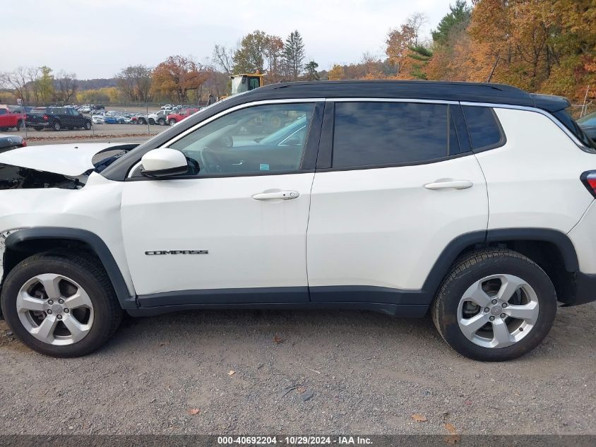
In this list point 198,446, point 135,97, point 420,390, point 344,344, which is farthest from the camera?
point 135,97

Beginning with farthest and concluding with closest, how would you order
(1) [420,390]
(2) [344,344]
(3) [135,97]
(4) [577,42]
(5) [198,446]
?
1. (3) [135,97]
2. (4) [577,42]
3. (2) [344,344]
4. (1) [420,390]
5. (5) [198,446]

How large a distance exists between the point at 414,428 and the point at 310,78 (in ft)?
167

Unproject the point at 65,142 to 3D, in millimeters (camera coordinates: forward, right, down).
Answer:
(20087, -10361, -3618)

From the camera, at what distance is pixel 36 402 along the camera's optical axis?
2.67m

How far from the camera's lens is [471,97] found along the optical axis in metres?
2.94

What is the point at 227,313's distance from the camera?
147 inches

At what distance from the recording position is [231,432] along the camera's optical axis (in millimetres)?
2409

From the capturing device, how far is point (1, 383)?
9.33 feet

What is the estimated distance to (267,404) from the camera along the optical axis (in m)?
2.62

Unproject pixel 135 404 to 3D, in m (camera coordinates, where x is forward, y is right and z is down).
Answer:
(2.63, -0.95, 1.06)

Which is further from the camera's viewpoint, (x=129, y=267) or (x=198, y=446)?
(x=129, y=267)

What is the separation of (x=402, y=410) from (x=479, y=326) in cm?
81

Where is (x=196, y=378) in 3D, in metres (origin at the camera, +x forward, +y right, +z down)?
(2.88, -0.65, 0.99)

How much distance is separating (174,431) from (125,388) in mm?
553

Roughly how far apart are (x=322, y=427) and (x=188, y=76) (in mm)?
76953

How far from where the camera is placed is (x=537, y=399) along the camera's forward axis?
2638 millimetres

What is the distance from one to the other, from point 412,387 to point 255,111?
2017mm

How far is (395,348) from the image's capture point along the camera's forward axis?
3210 millimetres

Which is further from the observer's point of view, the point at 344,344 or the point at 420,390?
the point at 344,344

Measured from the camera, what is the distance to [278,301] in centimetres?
301

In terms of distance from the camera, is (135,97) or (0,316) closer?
(0,316)

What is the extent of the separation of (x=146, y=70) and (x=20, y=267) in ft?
263
